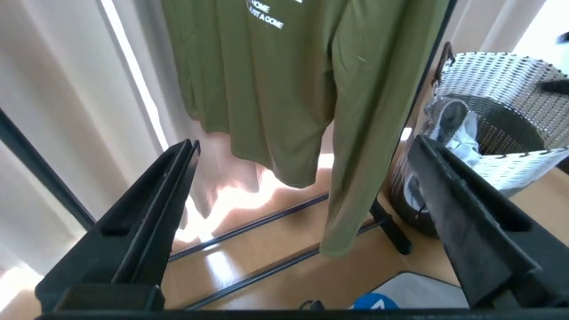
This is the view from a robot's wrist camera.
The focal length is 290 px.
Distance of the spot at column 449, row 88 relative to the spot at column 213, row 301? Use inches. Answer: The distance is about 37.2 inches.
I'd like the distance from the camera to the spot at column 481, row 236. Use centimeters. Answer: 10.5 centimeters from the camera.
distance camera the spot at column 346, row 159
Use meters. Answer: Depth: 0.409 meters.
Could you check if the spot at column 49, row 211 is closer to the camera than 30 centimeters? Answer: nope
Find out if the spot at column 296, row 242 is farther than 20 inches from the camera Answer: yep
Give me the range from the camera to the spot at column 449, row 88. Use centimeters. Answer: I'd say 92.2 centimeters.
